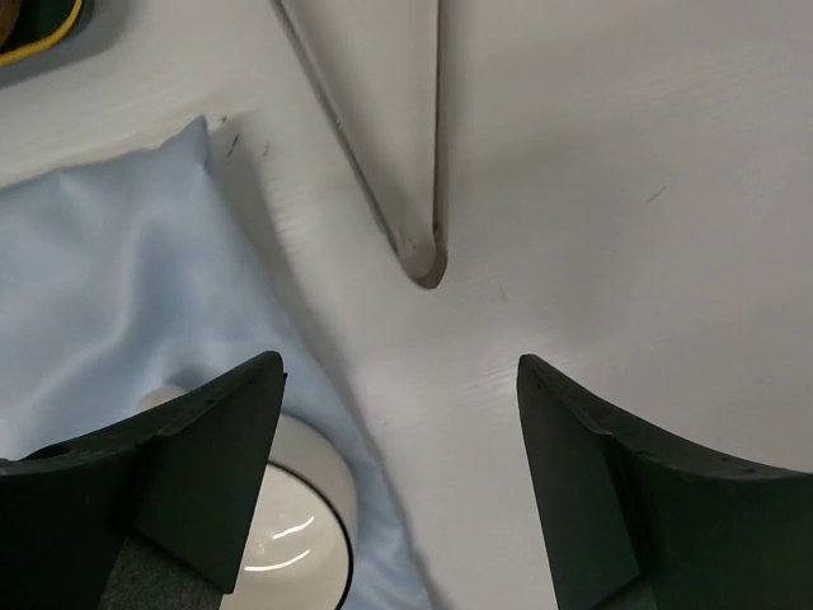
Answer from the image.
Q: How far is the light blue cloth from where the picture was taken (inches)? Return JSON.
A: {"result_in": 7.9}
